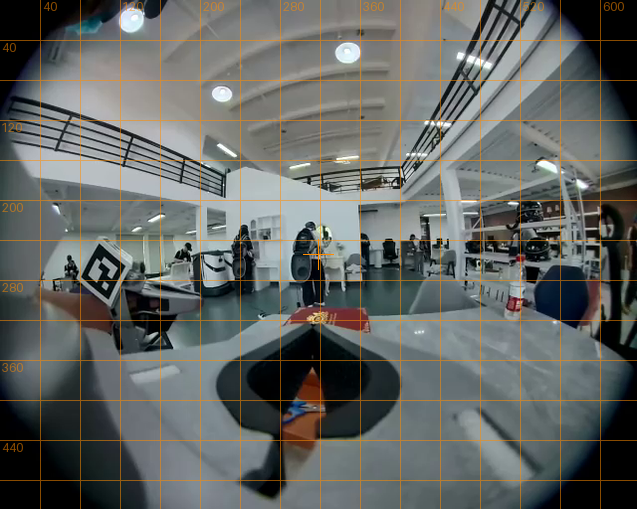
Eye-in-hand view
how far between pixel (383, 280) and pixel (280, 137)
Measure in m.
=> 7.14
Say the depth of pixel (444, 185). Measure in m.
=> 2.25
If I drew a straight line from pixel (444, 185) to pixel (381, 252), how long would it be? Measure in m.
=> 3.40
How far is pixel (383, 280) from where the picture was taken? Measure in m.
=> 3.69
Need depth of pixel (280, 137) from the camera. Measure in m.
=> 5.79
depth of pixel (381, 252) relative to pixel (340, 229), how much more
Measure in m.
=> 1.87
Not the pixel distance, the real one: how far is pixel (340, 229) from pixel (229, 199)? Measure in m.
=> 3.55
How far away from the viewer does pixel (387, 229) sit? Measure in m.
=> 5.31
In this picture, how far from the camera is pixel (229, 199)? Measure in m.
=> 4.23
